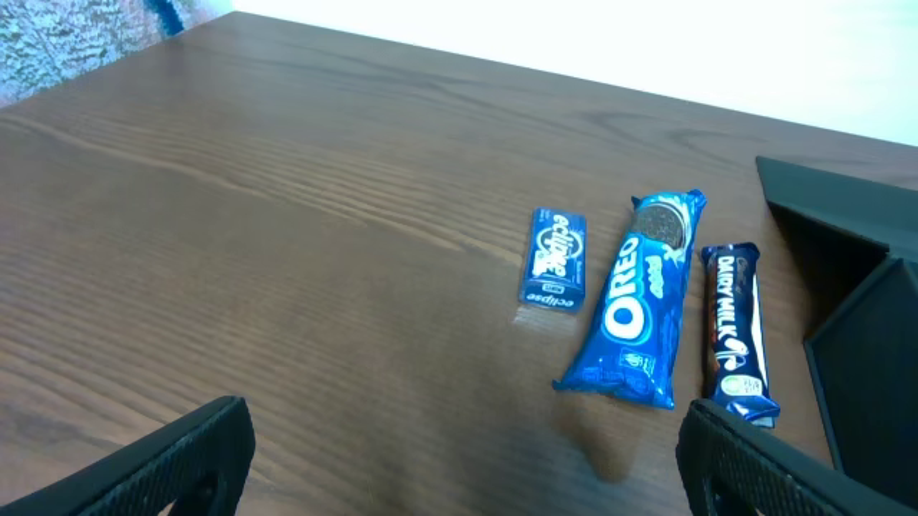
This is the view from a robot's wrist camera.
Should you shift left or right to be lined up with the Cadbury Dairy Milk bar at pixel x=737, y=366?
right
How far should the hand move laterally to line up with the Oreo packet at pixel x=623, y=364? No need to be exact. Spell it out.
right by eight centimetres
Determine if the end effector, advanced 20 centimetres along its pointing direction, would still be short of the Oreo packet at pixel x=623, y=364.
no
How much approach distance remains between the fingertips and the Cadbury Dairy Milk bar at pixel x=737, y=366? No need to be exact. Spell it out.
thirteen centimetres
